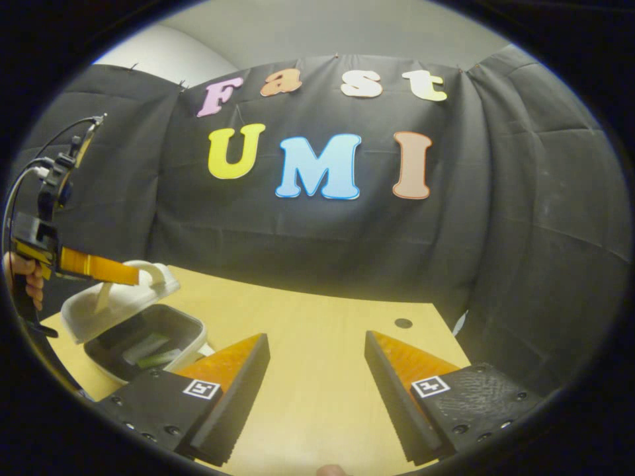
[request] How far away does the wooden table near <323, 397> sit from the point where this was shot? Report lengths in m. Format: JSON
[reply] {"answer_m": 0.281}
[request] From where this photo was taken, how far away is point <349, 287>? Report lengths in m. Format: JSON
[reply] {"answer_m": 0.805}
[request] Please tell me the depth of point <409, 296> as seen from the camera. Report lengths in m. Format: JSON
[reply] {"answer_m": 0.761}
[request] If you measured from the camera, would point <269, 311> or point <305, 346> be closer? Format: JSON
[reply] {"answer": "point <305, 346>"}
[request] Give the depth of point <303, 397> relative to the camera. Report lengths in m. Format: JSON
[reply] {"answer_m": 0.278}
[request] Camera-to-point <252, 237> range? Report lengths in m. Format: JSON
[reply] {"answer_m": 0.863}
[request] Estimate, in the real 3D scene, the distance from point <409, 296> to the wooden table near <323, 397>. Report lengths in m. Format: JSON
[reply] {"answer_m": 0.606}
